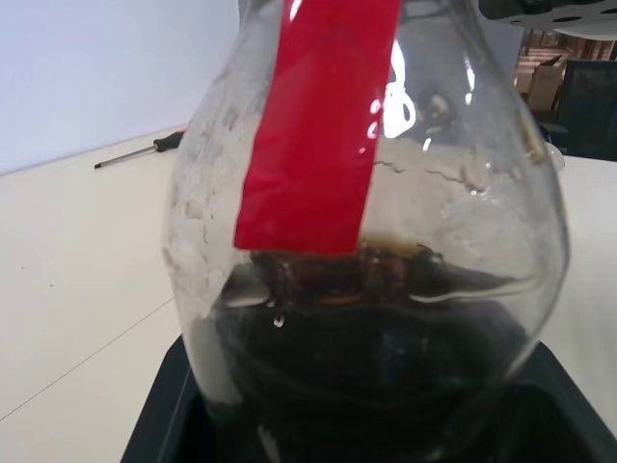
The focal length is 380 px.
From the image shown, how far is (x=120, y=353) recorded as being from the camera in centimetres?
23.5

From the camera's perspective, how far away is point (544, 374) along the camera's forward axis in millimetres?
68

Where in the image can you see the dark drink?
(376, 358)

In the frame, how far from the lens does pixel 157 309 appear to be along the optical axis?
10.64 inches

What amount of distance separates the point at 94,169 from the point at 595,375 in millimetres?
590

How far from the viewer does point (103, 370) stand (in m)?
0.223

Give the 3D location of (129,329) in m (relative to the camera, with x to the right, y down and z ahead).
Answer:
(-0.120, 0.063, 0.254)

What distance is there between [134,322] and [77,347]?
0.118ft

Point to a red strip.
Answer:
[318,116]

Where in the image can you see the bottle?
(386,222)

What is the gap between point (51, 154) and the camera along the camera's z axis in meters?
0.567

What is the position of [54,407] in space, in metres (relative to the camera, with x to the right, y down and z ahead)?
(-0.136, 0.092, 0.201)

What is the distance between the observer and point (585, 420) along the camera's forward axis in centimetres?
6.1

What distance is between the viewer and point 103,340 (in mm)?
244

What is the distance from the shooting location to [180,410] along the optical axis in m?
0.060

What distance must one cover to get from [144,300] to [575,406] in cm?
27.3
